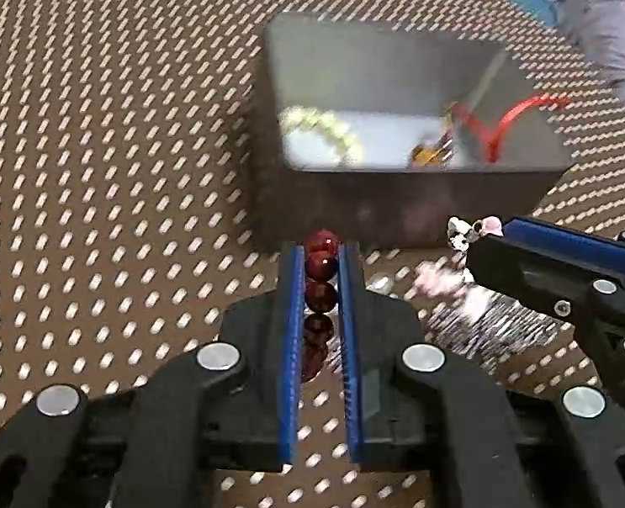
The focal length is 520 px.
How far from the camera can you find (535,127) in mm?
250

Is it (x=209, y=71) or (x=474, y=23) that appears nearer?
(x=209, y=71)

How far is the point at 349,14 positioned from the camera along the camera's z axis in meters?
0.358

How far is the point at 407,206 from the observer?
0.223 metres

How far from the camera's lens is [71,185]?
23.0 centimetres

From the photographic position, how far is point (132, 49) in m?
0.284

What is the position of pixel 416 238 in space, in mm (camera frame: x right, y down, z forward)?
(51, -7, 253)

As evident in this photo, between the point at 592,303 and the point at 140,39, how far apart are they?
0.941ft

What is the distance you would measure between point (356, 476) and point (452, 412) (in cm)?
15.1

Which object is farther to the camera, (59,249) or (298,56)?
(298,56)

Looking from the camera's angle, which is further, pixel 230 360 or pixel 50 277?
pixel 50 277

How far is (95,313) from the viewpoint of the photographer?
0.683 ft

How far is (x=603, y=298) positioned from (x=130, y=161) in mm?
217

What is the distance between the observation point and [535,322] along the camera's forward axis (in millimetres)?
256

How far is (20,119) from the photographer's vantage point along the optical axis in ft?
0.782

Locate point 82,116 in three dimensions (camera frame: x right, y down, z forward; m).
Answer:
(-0.123, -0.068, 0.251)

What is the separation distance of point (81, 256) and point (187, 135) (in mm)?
89

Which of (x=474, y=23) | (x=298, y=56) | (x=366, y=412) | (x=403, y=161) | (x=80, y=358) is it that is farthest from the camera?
(x=474, y=23)

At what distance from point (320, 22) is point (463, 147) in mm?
127

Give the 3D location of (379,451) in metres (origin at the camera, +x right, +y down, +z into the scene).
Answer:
(0.009, 0.029, 0.070)

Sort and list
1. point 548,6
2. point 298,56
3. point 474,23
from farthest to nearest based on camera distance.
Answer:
point 548,6 → point 474,23 → point 298,56

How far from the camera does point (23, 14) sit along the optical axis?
0.274m
